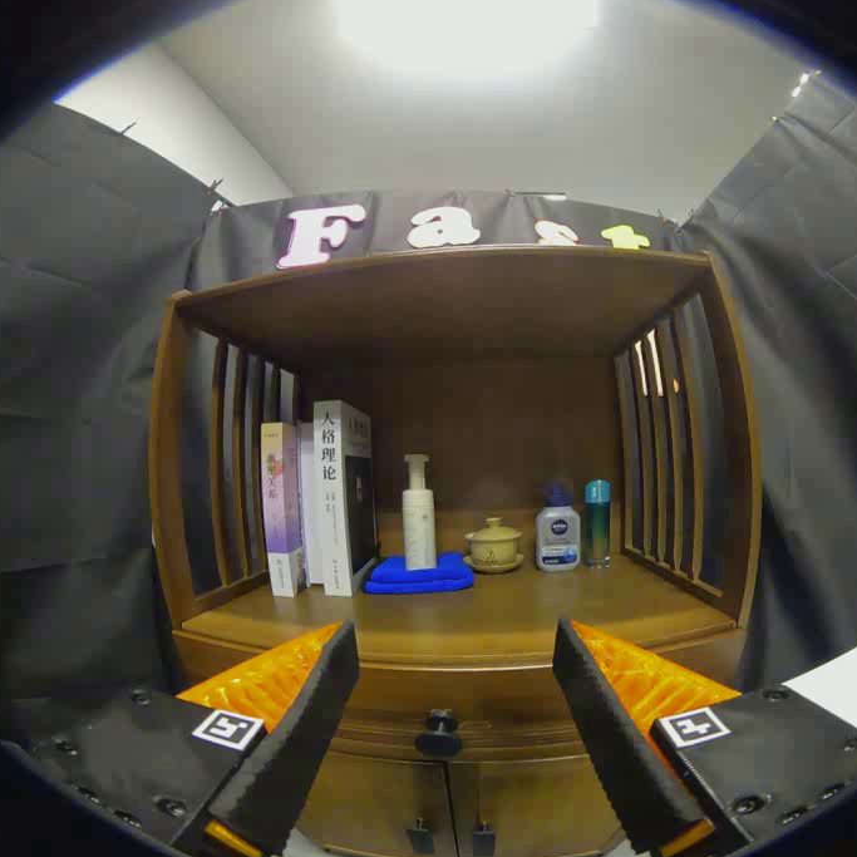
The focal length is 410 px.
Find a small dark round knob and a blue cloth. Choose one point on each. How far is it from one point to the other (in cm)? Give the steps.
Small dark round knob: pixel (438, 740), depth: about 25.9 cm
Blue cloth: pixel (449, 577), depth: about 48.5 cm
Difference across the image: about 9.7 cm
Depth difference = 48.5 - 25.9 = 22.6 cm
Total distance = sqrt(difference across the image^2 + depth difference^2) = sqrt(9.7^2 + 22.6^2) = 24.6 cm
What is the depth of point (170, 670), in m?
0.673
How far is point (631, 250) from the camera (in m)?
0.310
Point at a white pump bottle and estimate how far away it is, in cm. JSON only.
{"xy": [417, 496], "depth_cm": 54.4}
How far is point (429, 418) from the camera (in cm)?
65.8
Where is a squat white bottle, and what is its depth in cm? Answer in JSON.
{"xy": [556, 521], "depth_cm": 54.9}
